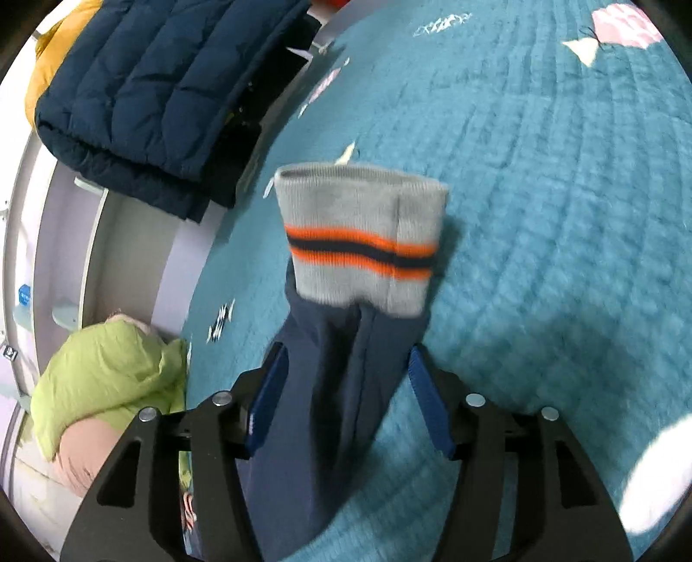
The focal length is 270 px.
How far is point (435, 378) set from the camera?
0.087 m

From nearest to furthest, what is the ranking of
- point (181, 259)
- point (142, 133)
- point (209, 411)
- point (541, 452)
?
1. point (541, 452)
2. point (209, 411)
3. point (142, 133)
4. point (181, 259)

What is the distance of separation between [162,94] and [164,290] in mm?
655

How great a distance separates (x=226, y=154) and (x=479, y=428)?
715 mm

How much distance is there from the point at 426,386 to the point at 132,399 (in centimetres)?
67.4

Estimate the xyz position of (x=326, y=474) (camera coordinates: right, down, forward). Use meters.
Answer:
(-0.010, 0.101, 0.114)

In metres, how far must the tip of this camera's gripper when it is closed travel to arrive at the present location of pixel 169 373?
0.681

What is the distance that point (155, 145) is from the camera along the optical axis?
1.233 ft

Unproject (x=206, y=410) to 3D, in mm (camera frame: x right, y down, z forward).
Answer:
(-42, 38, 65)

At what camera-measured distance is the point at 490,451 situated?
0.163 feet

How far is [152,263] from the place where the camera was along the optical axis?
28.76 inches

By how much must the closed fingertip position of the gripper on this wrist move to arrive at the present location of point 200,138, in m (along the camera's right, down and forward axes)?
(-0.306, -0.342, 0.305)

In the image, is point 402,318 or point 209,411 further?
point 402,318

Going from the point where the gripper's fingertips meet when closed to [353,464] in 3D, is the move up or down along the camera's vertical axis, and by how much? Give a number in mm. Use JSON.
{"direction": "down", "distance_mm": 61}

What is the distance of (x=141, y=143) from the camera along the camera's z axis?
35.6 cm

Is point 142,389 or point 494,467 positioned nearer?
point 494,467

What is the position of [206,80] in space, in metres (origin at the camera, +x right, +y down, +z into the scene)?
(-0.290, -0.424, 0.372)

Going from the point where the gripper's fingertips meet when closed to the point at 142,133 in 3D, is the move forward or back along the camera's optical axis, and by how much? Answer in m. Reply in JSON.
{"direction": "forward", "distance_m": 0.223}

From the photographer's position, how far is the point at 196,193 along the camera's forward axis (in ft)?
1.638

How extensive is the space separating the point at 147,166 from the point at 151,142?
5.1 centimetres

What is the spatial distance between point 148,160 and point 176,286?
53.6cm

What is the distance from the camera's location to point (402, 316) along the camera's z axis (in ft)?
0.382

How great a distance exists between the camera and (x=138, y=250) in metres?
0.686

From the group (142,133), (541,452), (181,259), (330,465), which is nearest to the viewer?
(541,452)

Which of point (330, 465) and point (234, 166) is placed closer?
point (330, 465)

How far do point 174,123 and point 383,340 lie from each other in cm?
58.6

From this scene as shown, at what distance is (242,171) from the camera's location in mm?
612
